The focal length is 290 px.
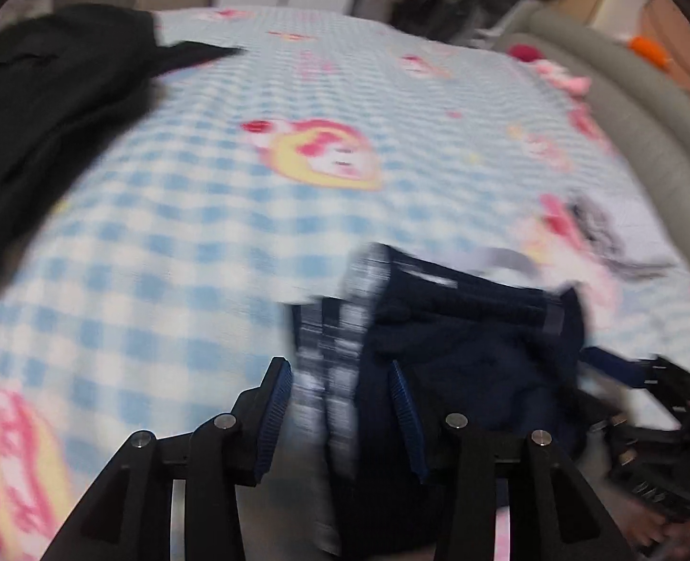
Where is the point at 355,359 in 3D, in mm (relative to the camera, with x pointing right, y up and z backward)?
(4, -32, -116)

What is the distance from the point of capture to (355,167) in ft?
0.750

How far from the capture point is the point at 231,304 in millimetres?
133

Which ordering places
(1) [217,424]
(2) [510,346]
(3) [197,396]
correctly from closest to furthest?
(1) [217,424]
(3) [197,396]
(2) [510,346]

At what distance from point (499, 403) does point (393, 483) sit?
0.201 feet

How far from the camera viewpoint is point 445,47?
29.06 inches

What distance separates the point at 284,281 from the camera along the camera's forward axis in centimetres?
14.9

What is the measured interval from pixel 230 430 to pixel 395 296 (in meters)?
0.085

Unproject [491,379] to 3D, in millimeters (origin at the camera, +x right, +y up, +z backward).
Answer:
(69, -46, -121)

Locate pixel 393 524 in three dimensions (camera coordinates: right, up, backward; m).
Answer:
(0.020, -0.094, -0.084)

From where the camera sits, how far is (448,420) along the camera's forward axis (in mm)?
72

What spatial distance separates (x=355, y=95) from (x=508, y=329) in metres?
0.359

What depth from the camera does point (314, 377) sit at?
111 millimetres

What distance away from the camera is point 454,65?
0.645 m

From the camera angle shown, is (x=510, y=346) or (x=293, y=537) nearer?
(x=293, y=537)

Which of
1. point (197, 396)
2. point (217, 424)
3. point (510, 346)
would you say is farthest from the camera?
point (510, 346)

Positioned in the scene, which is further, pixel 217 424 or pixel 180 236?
pixel 180 236

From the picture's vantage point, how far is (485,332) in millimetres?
130

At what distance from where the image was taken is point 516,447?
0.205 ft

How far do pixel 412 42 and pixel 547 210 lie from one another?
0.821 metres

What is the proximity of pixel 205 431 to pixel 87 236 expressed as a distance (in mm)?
133

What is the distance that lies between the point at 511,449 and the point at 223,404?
0.106 metres

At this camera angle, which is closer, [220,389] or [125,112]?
[220,389]
